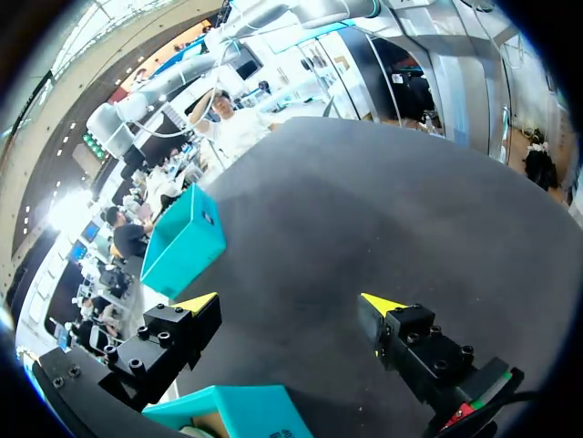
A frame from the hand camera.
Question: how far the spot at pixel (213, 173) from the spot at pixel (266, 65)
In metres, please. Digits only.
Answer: 4.031

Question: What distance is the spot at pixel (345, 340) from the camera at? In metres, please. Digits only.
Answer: 0.243

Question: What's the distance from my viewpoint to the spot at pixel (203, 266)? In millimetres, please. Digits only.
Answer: 544

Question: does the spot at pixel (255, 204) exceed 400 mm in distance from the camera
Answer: yep

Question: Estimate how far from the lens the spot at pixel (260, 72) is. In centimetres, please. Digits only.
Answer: 434.2

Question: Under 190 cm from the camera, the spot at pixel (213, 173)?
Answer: nope

